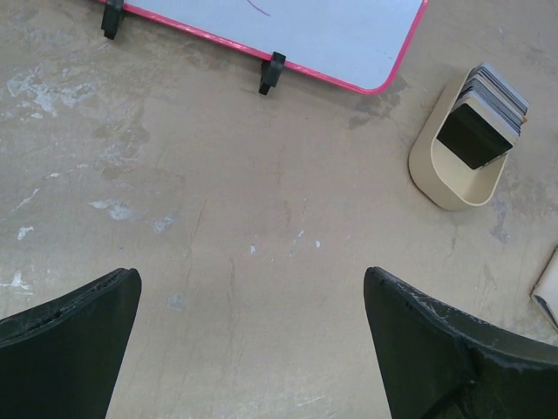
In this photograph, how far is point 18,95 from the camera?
30.5cm

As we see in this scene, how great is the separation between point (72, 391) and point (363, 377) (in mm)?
341

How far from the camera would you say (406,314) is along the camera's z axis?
103mm

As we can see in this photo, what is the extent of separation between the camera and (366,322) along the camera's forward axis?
0.393m

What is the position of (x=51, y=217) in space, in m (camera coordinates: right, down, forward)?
(-0.185, 0.007, 0.298)

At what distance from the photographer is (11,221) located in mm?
286

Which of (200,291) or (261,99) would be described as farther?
(261,99)

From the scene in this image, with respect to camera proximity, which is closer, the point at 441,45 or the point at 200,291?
the point at 200,291

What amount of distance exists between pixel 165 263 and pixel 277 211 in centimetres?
11.9

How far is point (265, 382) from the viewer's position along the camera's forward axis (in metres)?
0.341

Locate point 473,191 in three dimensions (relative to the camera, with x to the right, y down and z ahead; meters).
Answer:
(0.242, -0.022, 0.470)

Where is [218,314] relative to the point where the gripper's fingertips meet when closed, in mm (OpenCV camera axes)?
(-43, 68, 188)

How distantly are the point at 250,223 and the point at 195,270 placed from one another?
69 millimetres

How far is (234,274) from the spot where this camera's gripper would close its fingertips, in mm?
205

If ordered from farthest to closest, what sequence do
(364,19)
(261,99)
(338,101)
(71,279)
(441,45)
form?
(441,45) > (338,101) > (261,99) > (364,19) > (71,279)

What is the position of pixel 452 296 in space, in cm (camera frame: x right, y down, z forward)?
(20.5, 10.2, 44.4)

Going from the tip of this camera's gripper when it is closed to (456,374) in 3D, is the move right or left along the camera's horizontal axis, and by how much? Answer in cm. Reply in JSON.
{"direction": "right", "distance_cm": 4.8}

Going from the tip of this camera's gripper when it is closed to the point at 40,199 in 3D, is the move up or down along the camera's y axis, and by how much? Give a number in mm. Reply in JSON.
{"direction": "up", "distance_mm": 35}

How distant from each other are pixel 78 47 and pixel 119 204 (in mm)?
147

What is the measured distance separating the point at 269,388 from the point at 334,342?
7.8 centimetres

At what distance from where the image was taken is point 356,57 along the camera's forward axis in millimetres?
371

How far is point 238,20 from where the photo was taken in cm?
34.3

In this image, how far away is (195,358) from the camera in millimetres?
321

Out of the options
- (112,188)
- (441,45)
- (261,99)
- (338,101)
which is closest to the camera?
(112,188)

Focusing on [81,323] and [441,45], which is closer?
[81,323]

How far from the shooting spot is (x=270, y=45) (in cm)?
35.6

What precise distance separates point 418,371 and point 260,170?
29.8 cm
